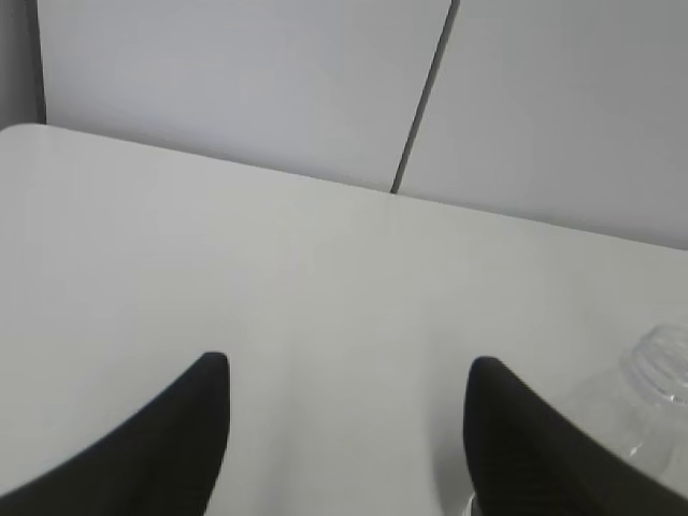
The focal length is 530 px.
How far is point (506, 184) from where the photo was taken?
62.2cm

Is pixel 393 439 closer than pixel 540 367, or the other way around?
pixel 393 439

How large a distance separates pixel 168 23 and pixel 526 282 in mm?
436

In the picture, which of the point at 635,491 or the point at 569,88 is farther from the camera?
the point at 569,88

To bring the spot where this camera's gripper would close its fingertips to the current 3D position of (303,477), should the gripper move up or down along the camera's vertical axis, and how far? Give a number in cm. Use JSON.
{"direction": "down", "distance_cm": 10.7}

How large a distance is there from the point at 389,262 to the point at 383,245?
27 millimetres

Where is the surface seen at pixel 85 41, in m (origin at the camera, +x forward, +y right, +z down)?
(0.537, -0.260, -0.200)

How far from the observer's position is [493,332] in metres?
0.455

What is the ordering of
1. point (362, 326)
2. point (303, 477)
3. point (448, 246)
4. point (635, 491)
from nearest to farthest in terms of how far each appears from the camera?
point (635, 491), point (303, 477), point (362, 326), point (448, 246)

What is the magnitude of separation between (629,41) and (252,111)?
38.9 cm

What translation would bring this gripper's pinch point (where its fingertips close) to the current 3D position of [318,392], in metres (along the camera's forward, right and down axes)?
(0.243, -0.020, 0.073)

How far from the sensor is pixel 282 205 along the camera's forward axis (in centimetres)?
54.9

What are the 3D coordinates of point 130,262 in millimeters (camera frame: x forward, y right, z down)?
(431, -173, 18)

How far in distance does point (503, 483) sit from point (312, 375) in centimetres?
28.7

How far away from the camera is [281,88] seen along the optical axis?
56.1 cm

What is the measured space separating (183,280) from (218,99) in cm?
23.1

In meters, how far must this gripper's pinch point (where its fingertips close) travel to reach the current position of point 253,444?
0.229

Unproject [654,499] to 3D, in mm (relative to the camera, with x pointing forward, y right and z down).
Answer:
(69, 40, 34)

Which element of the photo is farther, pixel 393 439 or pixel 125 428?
pixel 393 439

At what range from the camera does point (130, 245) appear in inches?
17.64

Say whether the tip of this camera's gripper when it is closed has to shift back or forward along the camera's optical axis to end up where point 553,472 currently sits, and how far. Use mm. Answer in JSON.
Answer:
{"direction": "back", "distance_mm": 43}

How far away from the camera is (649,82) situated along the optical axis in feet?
1.803

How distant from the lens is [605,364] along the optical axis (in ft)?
1.477

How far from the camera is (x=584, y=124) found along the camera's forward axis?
22.77 inches

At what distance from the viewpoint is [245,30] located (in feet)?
1.730

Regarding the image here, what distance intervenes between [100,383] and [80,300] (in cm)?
8.0

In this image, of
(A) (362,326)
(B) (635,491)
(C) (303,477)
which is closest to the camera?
(B) (635,491)
